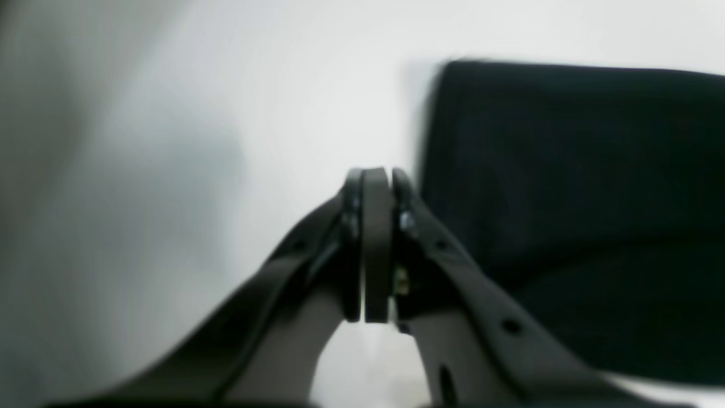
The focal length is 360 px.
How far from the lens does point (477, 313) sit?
6.5 cm

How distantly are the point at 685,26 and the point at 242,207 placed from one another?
0.26 meters

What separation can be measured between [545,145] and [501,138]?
0.077 ft

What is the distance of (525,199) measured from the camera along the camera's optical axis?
0.18 meters

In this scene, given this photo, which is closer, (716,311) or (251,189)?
(716,311)

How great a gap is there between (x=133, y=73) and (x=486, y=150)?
25.8 cm

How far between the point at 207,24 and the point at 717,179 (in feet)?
1.04

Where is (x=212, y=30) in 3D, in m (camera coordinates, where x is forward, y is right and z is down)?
(0.248, -0.104, -0.120)

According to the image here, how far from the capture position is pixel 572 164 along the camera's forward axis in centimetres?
18.8

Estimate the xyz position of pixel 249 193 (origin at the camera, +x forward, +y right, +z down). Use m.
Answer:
(0.238, -0.074, -0.007)

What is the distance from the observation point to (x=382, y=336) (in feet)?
0.69

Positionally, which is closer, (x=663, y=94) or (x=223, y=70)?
(x=663, y=94)

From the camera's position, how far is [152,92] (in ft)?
0.86

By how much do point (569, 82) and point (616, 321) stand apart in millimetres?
122

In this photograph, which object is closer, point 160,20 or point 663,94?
point 663,94

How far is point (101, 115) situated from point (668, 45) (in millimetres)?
366

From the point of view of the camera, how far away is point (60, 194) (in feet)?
0.94

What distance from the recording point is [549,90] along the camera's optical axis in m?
0.19

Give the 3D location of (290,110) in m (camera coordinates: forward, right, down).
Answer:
(0.230, -0.045, -0.060)

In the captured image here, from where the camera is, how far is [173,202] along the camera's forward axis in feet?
0.83

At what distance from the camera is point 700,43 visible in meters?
0.16
